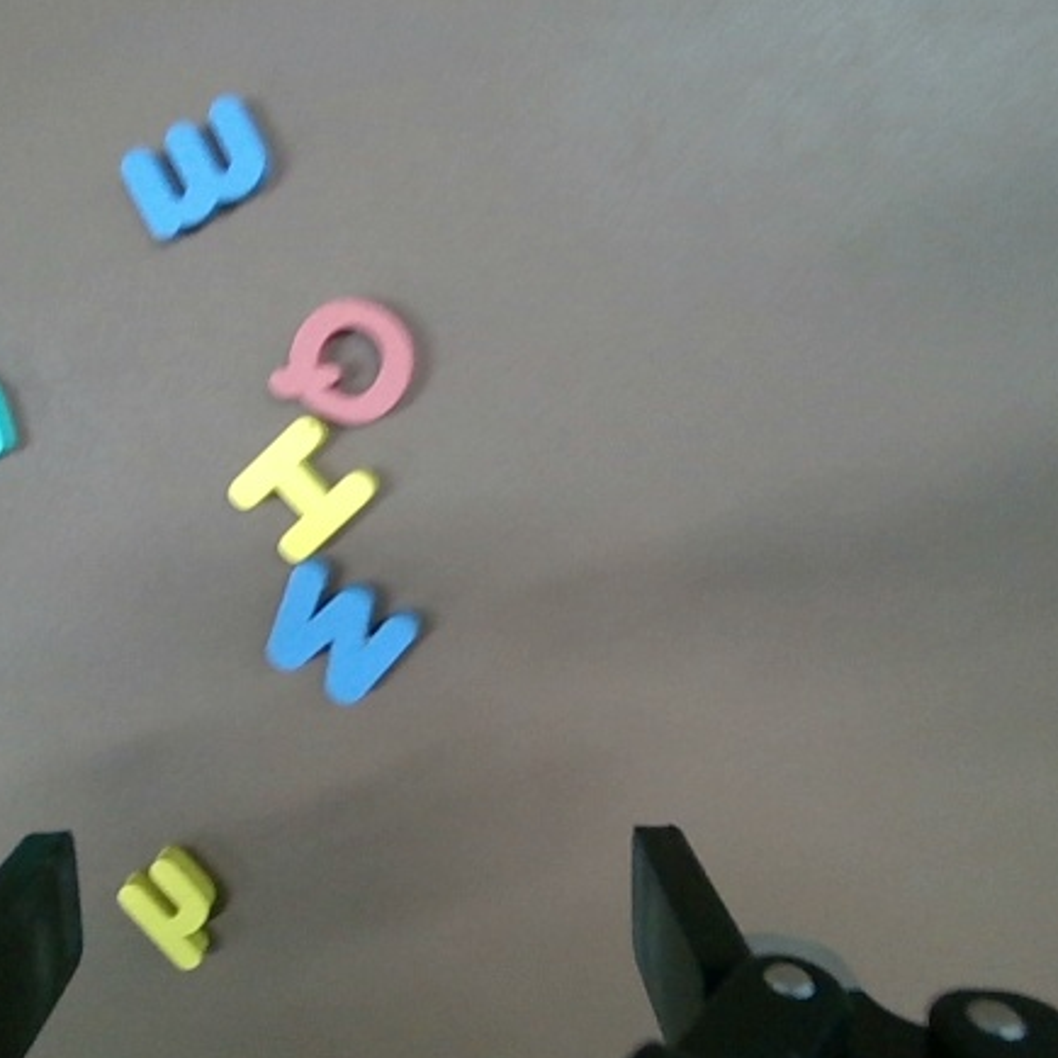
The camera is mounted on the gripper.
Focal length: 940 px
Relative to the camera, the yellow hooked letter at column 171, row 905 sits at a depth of 28.7 centimeters.
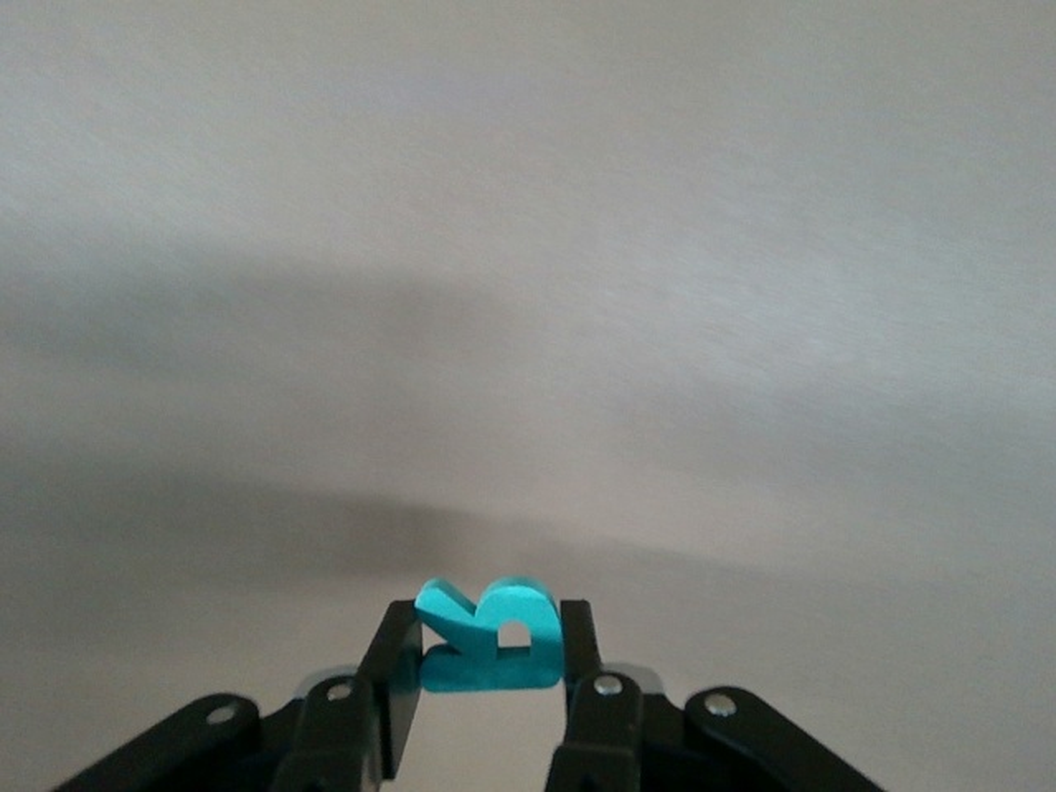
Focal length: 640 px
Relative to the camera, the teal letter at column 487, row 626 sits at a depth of 14.4 centimeters.
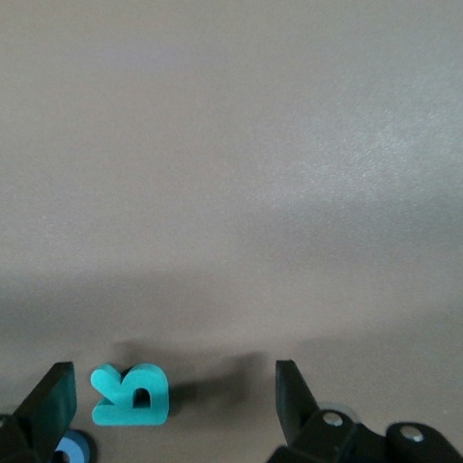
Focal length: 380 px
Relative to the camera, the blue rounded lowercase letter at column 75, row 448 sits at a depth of 16.8 centimeters.
